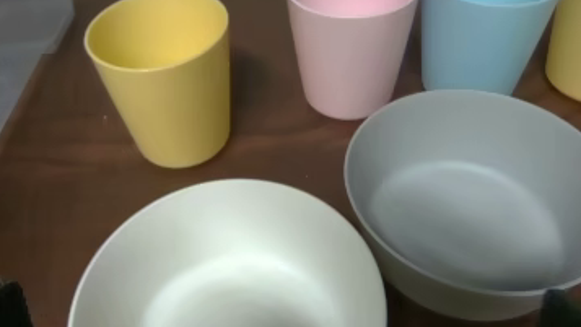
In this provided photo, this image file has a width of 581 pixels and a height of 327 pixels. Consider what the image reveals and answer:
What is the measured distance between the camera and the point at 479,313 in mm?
220

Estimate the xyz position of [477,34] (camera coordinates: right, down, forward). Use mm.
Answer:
(102, -70, 287)

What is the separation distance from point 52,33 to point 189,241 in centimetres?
24.5

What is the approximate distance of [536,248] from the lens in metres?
0.27

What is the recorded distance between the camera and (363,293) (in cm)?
21.6

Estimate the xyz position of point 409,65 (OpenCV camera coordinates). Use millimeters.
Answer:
(84, -69, 373)

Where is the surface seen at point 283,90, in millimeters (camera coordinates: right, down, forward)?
(-5, -51, 362)

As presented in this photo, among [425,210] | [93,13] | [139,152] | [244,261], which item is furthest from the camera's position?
[93,13]

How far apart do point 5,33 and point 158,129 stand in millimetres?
127

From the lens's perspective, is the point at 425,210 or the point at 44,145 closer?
the point at 425,210

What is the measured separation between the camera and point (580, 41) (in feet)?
1.02

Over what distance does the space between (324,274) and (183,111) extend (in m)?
0.11

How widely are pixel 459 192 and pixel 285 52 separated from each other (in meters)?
0.17

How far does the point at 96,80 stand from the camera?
379mm

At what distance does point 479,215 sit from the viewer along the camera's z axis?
0.28 m

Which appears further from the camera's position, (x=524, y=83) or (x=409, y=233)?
(x=524, y=83)

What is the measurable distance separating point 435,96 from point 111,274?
0.597 ft

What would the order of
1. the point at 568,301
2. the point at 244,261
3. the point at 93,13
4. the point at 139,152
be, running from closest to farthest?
the point at 568,301 → the point at 244,261 → the point at 139,152 → the point at 93,13

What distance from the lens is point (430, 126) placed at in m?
0.29

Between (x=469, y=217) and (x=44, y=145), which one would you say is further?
(x=44, y=145)

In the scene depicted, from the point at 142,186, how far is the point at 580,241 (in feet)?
0.75

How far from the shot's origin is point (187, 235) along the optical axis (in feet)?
0.79

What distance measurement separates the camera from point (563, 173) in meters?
0.26
